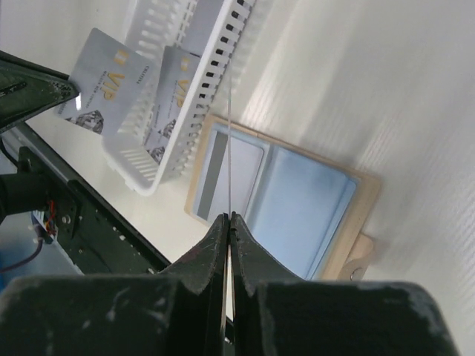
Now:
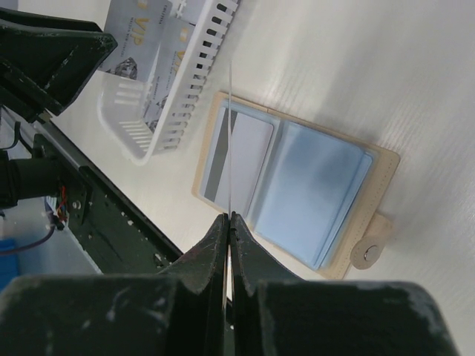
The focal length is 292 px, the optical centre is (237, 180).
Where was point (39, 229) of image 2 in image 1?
[26, 243]
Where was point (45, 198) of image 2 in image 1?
[32, 212]
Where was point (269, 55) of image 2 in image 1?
[259, 82]
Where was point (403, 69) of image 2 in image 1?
[383, 103]
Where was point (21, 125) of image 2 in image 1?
[4, 138]
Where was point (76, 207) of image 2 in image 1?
[66, 221]
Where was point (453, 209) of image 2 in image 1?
[429, 232]
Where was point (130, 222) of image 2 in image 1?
[122, 237]
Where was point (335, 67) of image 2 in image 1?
[321, 97]
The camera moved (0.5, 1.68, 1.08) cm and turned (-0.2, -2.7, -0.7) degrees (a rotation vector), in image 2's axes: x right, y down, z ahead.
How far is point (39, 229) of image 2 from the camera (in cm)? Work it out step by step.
Match in image 1: (26, 243)
Lens distortion: small
Corrected for the turn = (26, 243) rotated by (0.2, 2.7, 0.7) degrees = (46, 238)
Disparity in y = 238 - 229 = 9 px, too small to triangulate
Estimated depth ≈ 57.0 cm
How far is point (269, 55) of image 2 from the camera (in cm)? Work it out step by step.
Match in image 1: (259, 82)
Lens distortion: small
Corrected for the turn = (259, 82) rotated by (0.2, 2.7, 0.7) degrees = (274, 81)
Disparity in y = 81 - 55 = 26 px
Pixels from centre = 81 - 180 = -99 px
Depth = (focal length * move down - pixels from centre * move ahead) / disparity = (292 * 1.68 - (-99) * 1.08) / 26 = (490.56 - (-106.92)) / 26 = 597.48 / 26 = 23.0 cm
